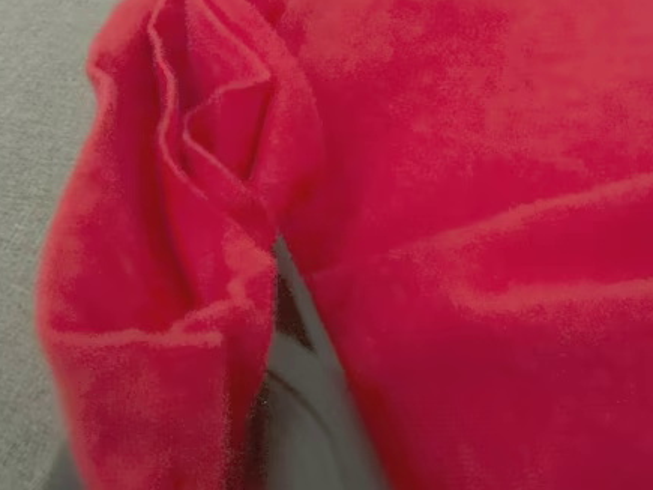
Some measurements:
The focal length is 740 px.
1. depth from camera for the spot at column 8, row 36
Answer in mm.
Along the camera's viewing axis, the spot at column 8, row 36 is 309 mm out.
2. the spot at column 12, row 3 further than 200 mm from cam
Yes
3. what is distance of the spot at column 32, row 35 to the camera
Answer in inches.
The spot at column 32, row 35 lies at roughly 11.7 in from the camera.
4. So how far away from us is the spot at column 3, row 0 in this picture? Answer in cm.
The camera is separated from the spot at column 3, row 0 by 34.0 cm.
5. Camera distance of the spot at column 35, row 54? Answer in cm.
The range from the camera to the spot at column 35, row 54 is 28.5 cm.
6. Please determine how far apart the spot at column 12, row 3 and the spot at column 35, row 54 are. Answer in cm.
Between the spot at column 12, row 3 and the spot at column 35, row 54, the distance is 7.0 cm.
